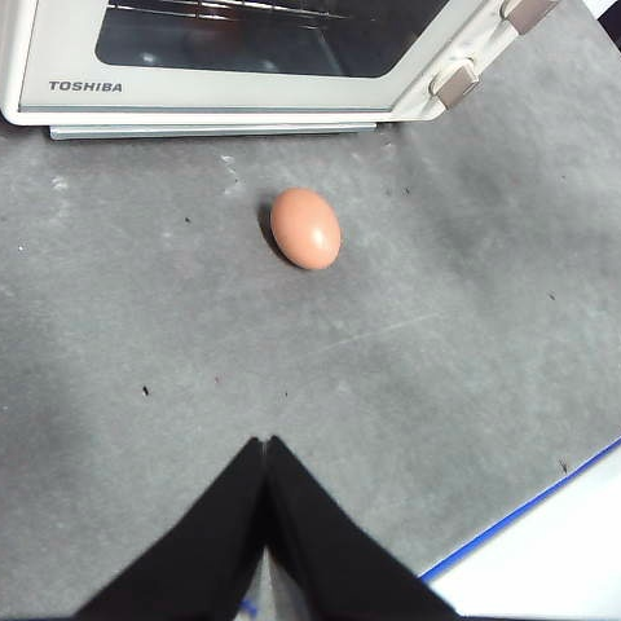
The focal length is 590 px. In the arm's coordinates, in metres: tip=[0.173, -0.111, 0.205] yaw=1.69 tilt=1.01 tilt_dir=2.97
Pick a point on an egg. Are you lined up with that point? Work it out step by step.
Egg: at (303, 219)
Going straight down, the gripper lands at: (99, 590)
Gap right in the image ≈ 0.092 m
Gap up in the image ≈ 0.223 m
Image right, in the arm's axes = (cos(yaw), sin(yaw)) = (cos(1.69), sin(1.69)) = (-0.119, 0.993)
Image up, in the arm's axes = (-sin(yaw), cos(yaw)) = (-0.993, -0.119)
Move = gap right * image right + gap up * image up = 0.092 * (-0.119, 0.993) + 0.223 * (-0.993, -0.119) = (-0.232, 0.065) m
New position = tip + move = (0.173, -0.111) + (-0.232, 0.065) = (-0.059, -0.046) m
Distance to move = sqrt((-0.232)^2 + 0.065^2) = 0.241 m
Lined up (within 0.02 m)? 0.241 >= 0.02, so no
